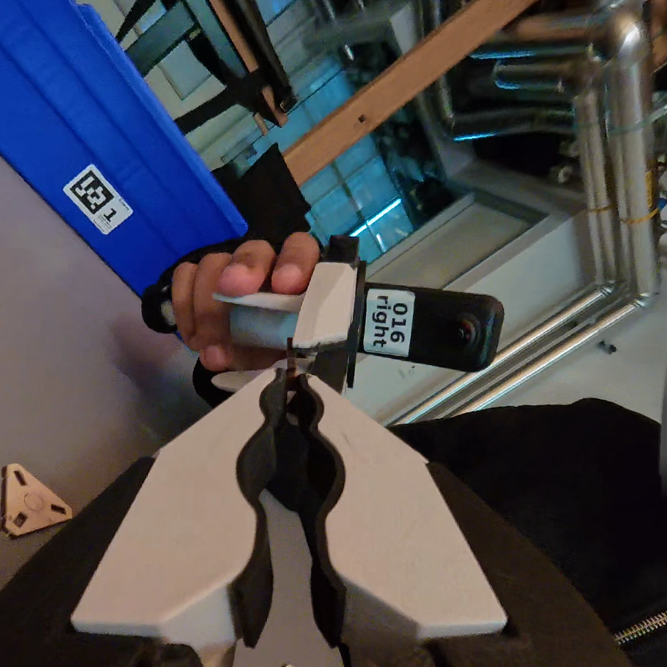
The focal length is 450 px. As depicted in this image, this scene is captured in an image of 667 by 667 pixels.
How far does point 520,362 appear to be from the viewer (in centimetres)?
334.9

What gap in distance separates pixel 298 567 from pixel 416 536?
286 millimetres

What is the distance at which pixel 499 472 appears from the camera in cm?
36.9

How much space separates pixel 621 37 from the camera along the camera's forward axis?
2.336m

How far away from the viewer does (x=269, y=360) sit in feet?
0.807

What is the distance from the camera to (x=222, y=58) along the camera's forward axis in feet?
5.013

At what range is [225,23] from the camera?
1.429 m

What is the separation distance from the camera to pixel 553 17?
2.659m

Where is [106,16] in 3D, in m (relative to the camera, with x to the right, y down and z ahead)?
(-2.365, -3.157, 5.237)

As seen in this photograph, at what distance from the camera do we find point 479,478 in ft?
1.217

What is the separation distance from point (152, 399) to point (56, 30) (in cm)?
23.0

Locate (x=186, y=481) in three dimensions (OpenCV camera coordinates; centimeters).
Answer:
(-2.9, 3.0, 8.3)

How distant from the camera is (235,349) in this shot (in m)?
0.245

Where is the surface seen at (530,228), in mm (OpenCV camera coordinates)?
(1350, -647, 3430)
